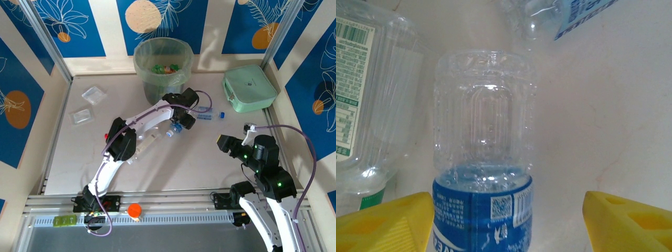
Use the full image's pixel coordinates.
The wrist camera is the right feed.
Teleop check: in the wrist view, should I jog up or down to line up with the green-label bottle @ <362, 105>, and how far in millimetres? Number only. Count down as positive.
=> -34
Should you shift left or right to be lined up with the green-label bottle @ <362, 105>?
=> left
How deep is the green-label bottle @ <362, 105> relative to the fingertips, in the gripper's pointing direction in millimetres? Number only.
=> 34
